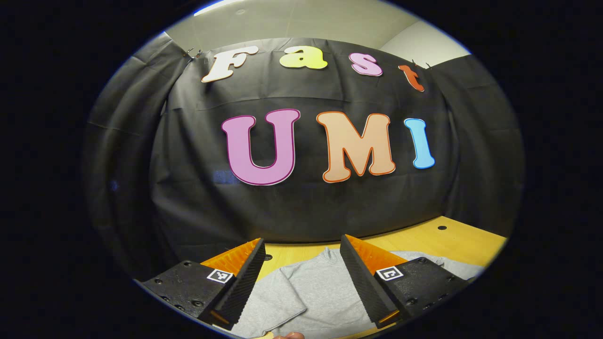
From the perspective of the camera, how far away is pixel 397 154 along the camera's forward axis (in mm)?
578

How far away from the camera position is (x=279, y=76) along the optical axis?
55.2cm

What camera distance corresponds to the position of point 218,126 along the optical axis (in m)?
0.539

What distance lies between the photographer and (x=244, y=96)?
54.2 cm

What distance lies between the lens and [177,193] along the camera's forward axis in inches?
19.45

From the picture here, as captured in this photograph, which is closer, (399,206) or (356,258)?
(356,258)

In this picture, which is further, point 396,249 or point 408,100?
point 408,100

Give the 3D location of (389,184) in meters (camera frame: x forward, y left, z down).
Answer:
(0.565, -0.379, 0.061)

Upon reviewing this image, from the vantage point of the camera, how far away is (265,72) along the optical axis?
0.549m

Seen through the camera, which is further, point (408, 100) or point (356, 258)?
point (408, 100)

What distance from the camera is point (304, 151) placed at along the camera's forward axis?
55.7cm

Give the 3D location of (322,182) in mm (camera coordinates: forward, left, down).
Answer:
(570, -83, 45)

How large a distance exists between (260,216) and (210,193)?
239 millimetres

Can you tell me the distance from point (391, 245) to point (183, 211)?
2.941 ft

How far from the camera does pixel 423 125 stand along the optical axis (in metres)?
0.574

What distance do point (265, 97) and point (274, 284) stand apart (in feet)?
2.520

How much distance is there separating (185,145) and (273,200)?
48.5 centimetres
